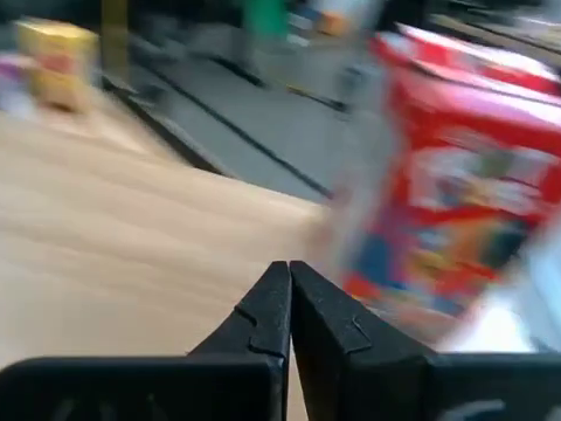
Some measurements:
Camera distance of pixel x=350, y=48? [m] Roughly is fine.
4.78
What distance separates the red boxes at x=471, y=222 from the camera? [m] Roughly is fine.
0.15
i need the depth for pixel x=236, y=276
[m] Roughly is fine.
0.21
